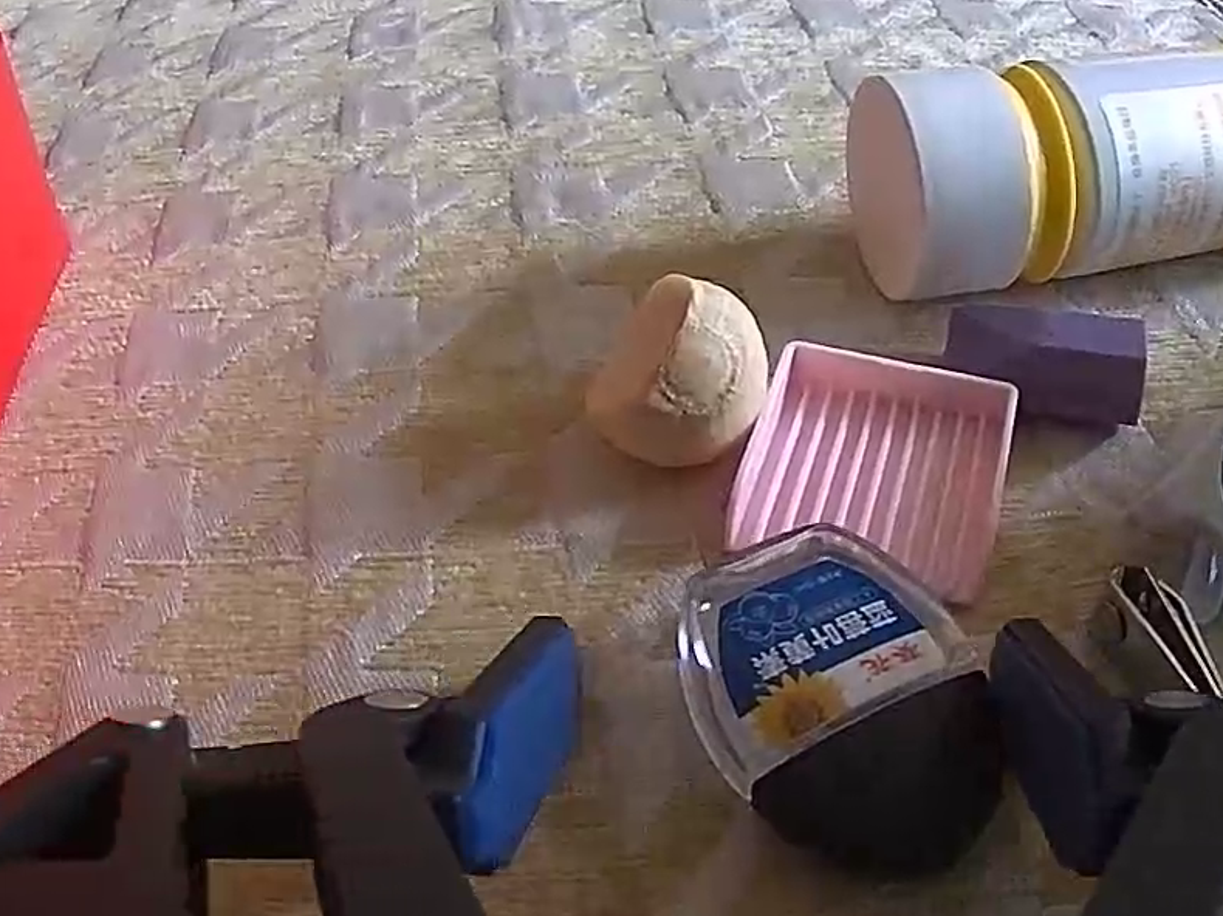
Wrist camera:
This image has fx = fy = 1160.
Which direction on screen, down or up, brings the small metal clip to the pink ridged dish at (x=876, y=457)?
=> up
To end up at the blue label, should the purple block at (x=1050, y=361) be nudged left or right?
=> left
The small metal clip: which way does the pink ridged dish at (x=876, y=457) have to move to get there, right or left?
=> right
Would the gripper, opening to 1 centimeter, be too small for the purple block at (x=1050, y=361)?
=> yes
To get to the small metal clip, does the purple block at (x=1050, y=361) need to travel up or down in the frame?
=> down
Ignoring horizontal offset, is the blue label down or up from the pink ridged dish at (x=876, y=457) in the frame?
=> down
